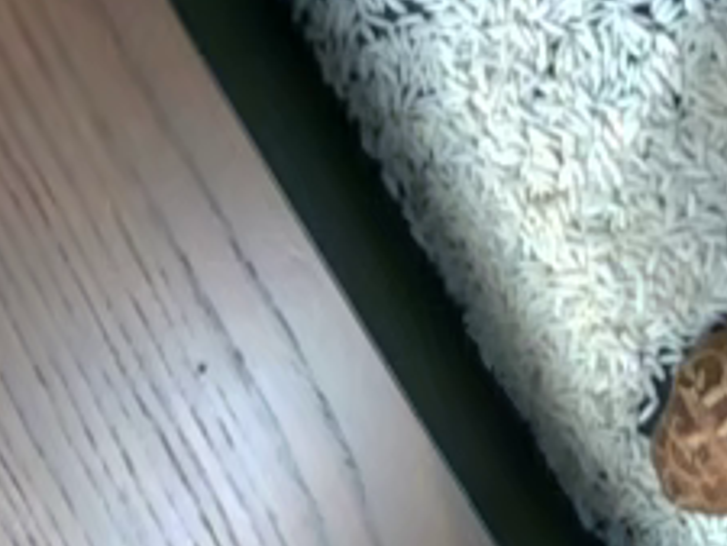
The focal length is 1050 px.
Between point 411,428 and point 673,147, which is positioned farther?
point 411,428

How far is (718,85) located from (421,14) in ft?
0.210

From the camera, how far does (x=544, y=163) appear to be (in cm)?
22.2

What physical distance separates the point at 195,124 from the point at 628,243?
0.098 meters

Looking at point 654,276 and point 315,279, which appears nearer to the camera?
point 654,276

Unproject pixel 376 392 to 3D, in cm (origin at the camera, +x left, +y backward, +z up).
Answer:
(-0.4, -24.1, -2.7)

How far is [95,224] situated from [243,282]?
0.036m

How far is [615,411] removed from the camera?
22.7 centimetres

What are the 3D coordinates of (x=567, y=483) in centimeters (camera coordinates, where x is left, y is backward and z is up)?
(-4.6, -23.2, -4.7)

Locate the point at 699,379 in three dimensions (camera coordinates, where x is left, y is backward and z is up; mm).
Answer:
(-69, -207, -22)

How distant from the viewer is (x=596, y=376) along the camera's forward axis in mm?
226

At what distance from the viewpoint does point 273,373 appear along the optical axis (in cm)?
24.6

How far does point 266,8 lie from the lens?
0.757 ft

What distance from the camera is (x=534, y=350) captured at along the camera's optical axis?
0.750ft

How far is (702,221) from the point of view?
0.709 ft

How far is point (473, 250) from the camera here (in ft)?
0.750

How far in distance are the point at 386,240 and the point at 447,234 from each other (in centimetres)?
1.3

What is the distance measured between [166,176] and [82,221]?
2.3cm

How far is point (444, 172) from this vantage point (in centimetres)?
22.8

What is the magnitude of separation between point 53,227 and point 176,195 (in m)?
0.030

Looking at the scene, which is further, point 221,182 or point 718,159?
point 221,182
